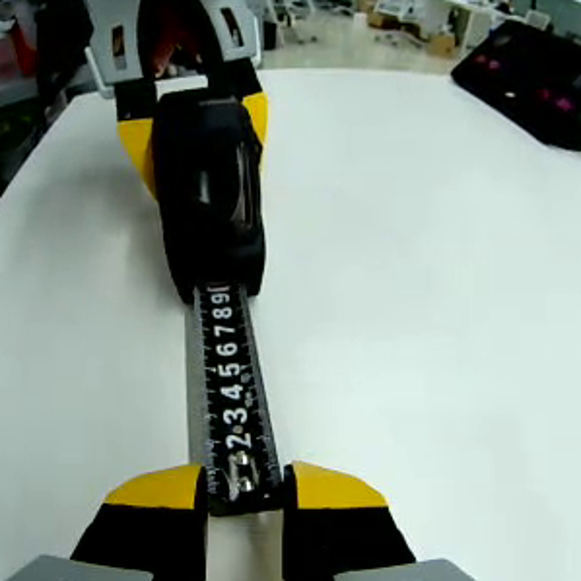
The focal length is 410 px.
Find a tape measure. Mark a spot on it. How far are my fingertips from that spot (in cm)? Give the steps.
Where the fingertips would meet: at (259, 448), depth ~ 12.5 cm
Tape measure: at (238, 442), depth ~ 12.1 cm
Forward = object depth - fingertip depth = 12.1 - 12.5 = -0.4 cm
Right of the fingertips ~ -0.7 cm
Down from the fingertips ~ -0.4 cm
Straight-line distance = sqrt(forward**2 + right**2 + down**2) = sqrt((-0.4)**2 + (-0.7)**2 + (-0.4)**2) = 0.9 cm
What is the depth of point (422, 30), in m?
3.47
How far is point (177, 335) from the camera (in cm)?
17.4
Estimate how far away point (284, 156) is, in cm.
28.6
